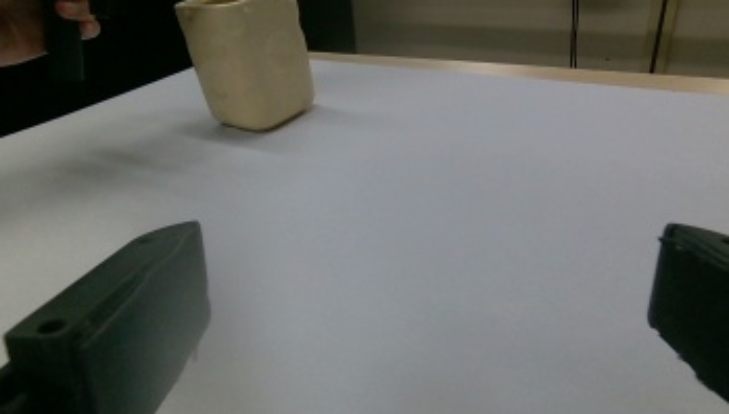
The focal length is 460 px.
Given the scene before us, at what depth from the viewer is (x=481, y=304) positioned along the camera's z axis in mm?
201

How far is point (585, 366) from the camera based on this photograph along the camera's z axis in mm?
166

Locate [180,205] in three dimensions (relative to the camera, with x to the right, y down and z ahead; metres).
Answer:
(-0.127, -0.001, 0.321)

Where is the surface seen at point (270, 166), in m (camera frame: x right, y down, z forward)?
(-0.072, -0.031, 0.352)

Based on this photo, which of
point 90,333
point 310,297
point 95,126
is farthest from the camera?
point 95,126

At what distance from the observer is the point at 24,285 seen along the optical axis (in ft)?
0.879

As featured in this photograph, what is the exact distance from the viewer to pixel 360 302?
0.703 feet

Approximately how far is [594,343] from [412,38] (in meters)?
1.604

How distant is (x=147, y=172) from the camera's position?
0.376 meters

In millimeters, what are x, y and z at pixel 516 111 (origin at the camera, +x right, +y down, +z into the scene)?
(126, -78, 367)

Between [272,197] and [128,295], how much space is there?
0.248 m

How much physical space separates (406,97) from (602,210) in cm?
23.5

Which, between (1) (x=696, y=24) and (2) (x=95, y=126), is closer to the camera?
(2) (x=95, y=126)

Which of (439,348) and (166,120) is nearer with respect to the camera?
(439,348)

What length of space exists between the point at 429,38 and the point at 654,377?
1.588 metres

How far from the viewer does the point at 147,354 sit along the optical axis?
0.069 m

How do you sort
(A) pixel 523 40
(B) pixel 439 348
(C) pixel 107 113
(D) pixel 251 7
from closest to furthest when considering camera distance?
(B) pixel 439 348
(D) pixel 251 7
(C) pixel 107 113
(A) pixel 523 40

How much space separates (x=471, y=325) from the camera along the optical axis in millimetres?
192

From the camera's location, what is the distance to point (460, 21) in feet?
4.932

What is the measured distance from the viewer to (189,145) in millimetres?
412

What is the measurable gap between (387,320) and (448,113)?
23.1 centimetres

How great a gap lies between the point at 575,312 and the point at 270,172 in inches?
9.19

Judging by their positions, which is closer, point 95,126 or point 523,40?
point 95,126
